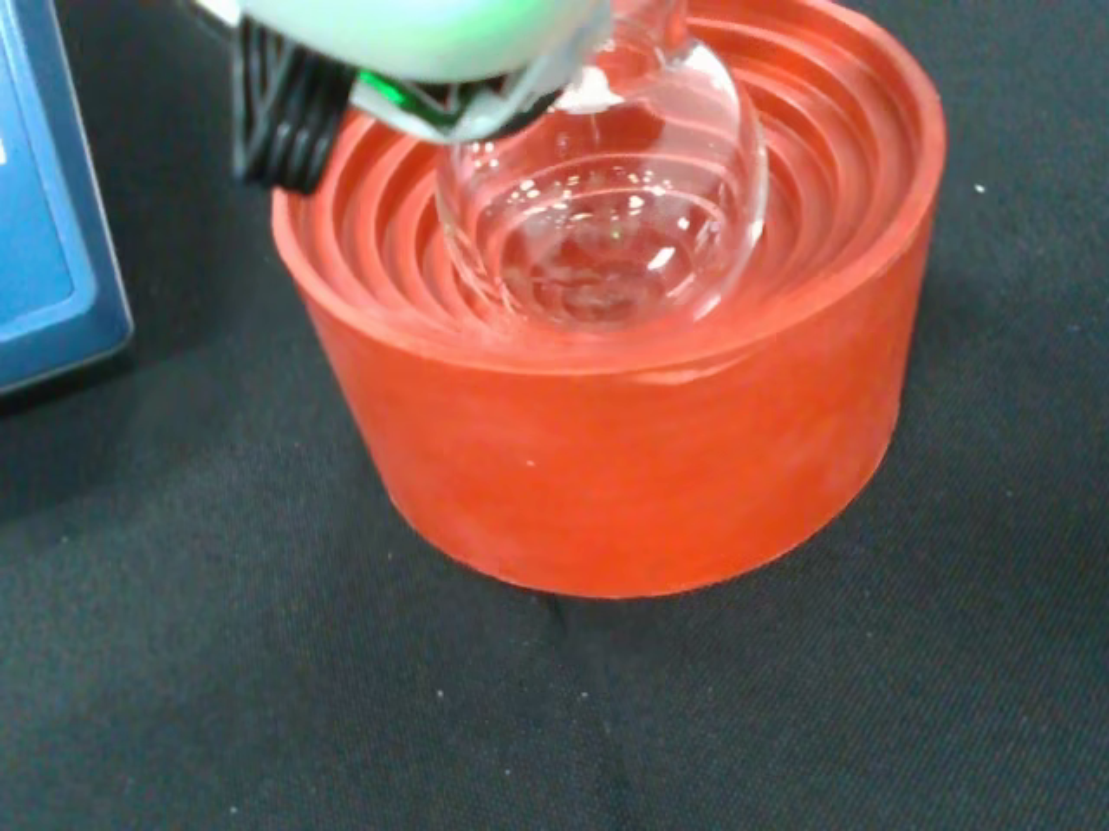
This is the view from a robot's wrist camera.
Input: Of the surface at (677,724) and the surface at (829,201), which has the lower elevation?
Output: The surface at (677,724)
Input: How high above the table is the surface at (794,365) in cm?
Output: 4.1 cm
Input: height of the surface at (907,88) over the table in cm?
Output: 4.9 cm
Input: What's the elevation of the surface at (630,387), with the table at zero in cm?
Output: 4.6 cm
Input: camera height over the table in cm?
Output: 13.6 cm
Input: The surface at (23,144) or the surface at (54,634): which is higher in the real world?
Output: The surface at (23,144)
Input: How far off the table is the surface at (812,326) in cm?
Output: 4.6 cm
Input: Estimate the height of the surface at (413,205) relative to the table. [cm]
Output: 3.5 cm
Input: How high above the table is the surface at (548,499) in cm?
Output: 2.4 cm
